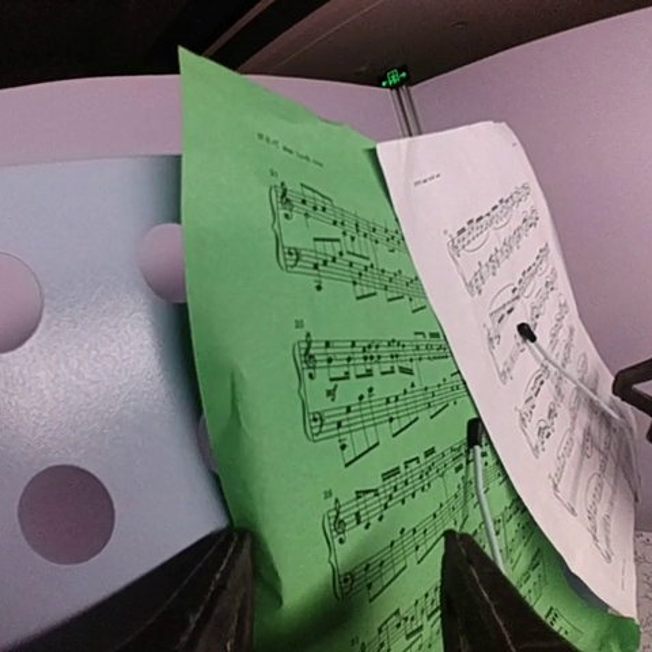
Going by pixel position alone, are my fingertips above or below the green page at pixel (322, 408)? below
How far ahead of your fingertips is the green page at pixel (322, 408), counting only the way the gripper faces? about 2.8 cm
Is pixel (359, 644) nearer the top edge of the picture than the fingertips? nope
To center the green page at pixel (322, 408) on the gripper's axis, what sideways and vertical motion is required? left: 0.6 cm, then up: 2.0 cm
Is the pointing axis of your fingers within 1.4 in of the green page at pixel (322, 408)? yep
